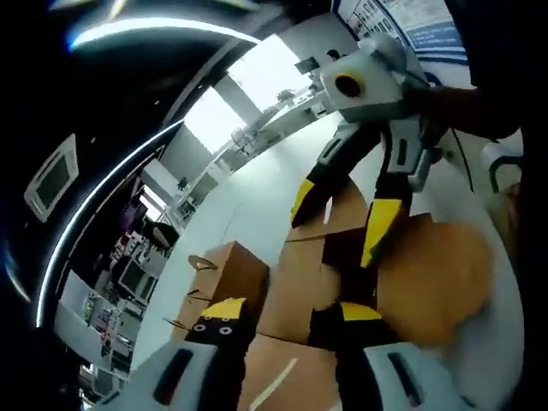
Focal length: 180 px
Quick one: depth of the box at pixel <300, 274>?
1: 14.9 centimetres
2: 22.7 centimetres

1: 14.9 centimetres

Quick one: depth of the spot at pixel <339, 217>?
1: 3.7 centimetres
2: 7.7 centimetres
3: 1.8 centimetres
4: 15.8 centimetres

4: 15.8 centimetres

Quick one: depth of the spot at pixel <312, 312>?
1: 21.6 centimetres
2: 11.8 centimetres

2: 11.8 centimetres

Quick one: depth of the spot at pixel <193, 80>?
1: 1131.7 centimetres
2: 534.4 centimetres
3: 252.4 centimetres
4: 119.2 centimetres

3: 252.4 centimetres

